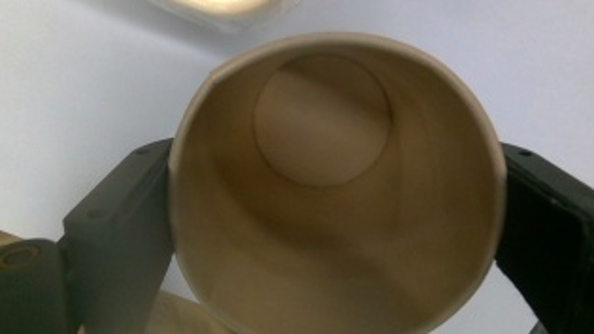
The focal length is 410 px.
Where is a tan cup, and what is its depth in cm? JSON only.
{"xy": [336, 165], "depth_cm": 17.1}
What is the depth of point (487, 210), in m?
0.09
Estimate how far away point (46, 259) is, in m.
0.06
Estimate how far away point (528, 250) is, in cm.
8.1
